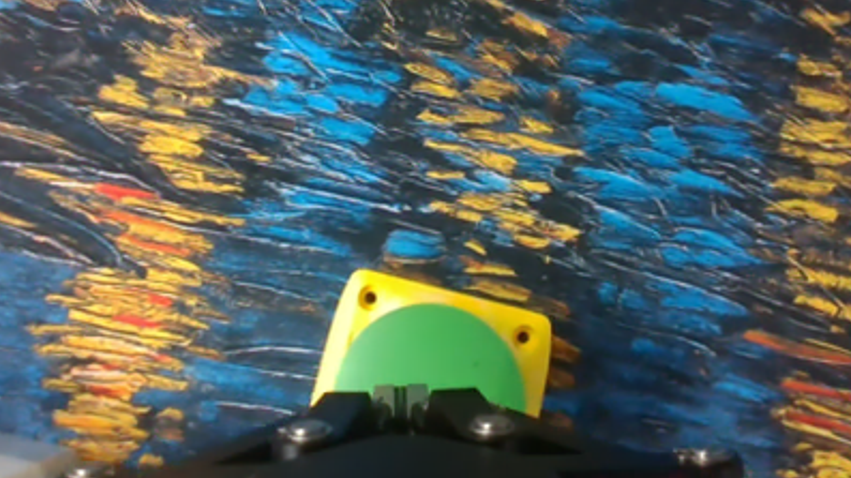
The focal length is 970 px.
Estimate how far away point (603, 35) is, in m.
0.40
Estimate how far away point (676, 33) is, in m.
0.41
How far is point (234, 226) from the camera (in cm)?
39.0
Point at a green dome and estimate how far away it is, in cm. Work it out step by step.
Pixel: (438, 352)
Edge pixels: (354, 343), (516, 361)
Size in the image = sqrt((516 - 354)**2 + (361 - 343)**2) = 163 px
True size ~ 5.1 cm
Depth = focal length * true size / size in the image = 970 * 5.1 / 163 = 30.3 cm
